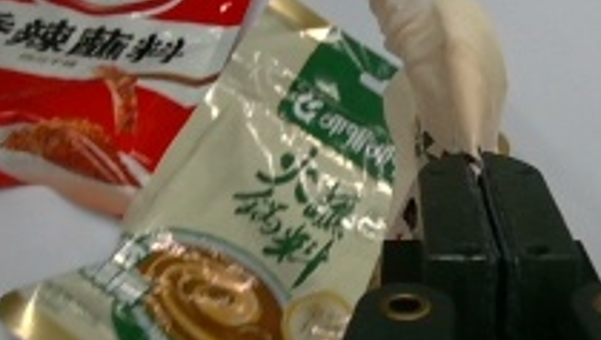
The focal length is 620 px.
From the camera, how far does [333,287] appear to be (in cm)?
24.6

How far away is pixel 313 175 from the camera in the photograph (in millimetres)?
273

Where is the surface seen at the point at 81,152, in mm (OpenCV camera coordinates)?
(-87, -7, 275)

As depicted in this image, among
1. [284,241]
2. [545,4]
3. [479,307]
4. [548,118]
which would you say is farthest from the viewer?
[545,4]

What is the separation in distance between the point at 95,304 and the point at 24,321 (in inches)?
0.97

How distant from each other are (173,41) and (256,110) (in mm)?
74

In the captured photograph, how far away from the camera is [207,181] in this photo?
0.26 meters

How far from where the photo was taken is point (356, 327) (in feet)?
0.22

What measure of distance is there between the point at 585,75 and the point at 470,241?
0.28m

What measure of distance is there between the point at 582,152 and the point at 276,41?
158mm

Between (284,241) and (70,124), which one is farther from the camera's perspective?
(70,124)

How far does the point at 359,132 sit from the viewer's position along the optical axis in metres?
0.28

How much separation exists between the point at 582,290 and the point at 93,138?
24.0cm

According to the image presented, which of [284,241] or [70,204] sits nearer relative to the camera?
[284,241]

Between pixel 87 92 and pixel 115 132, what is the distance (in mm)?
27

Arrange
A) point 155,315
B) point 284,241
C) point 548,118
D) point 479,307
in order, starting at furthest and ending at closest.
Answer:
point 548,118
point 284,241
point 155,315
point 479,307

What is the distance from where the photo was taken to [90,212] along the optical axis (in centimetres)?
28.2

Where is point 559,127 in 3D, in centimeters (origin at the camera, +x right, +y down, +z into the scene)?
(13.3, -2.2, 30.2)

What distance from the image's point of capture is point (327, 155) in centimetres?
27.7

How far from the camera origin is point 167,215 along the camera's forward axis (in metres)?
0.25

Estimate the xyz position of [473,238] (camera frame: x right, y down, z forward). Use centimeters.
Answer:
(2.3, 0.9, 7.9)

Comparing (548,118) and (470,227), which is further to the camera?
(548,118)

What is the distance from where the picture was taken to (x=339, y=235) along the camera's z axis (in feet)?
0.86
